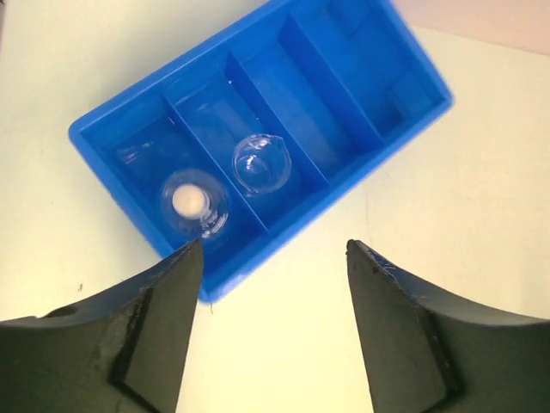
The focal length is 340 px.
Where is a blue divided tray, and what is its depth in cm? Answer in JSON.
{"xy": [331, 77], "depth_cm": 37.7}
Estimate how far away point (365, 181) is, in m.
0.432
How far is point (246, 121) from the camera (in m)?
0.400
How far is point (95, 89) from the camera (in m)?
0.367
